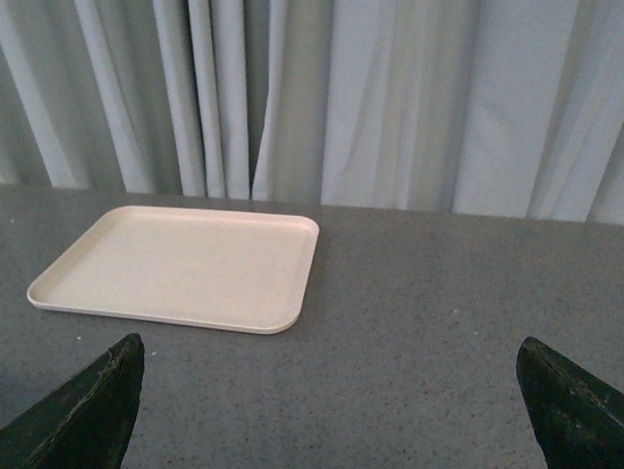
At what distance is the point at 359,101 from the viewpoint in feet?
1.902

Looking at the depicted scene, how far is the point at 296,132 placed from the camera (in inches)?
25.70

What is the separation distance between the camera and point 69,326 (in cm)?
45.5

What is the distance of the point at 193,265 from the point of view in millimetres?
551

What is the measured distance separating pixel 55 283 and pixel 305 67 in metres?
0.413

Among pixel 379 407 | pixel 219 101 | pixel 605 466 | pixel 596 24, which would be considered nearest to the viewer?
pixel 605 466

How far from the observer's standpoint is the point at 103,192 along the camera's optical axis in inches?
28.73

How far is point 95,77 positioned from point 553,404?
0.693 metres

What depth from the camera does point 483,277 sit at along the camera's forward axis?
20.95 inches

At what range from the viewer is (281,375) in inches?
15.85

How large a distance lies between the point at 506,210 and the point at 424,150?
0.143 meters

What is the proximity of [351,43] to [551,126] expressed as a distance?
268mm

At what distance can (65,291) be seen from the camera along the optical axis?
1.653 ft

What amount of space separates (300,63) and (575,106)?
1.114 ft

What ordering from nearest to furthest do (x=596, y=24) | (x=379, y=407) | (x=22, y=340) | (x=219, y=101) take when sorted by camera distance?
(x=379, y=407)
(x=22, y=340)
(x=596, y=24)
(x=219, y=101)

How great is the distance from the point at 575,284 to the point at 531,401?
19.64 inches

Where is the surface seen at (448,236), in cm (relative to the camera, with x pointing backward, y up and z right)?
(-61.3, -0.3, 18.3)

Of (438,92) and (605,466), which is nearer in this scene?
(605,466)

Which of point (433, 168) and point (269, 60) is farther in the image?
point (433, 168)

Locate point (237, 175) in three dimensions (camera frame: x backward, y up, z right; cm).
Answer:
(-68.7, 9.0, -11.3)

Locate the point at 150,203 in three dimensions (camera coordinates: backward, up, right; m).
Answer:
(-0.697, 0.048, -0.253)

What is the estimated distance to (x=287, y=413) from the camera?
36.7 centimetres
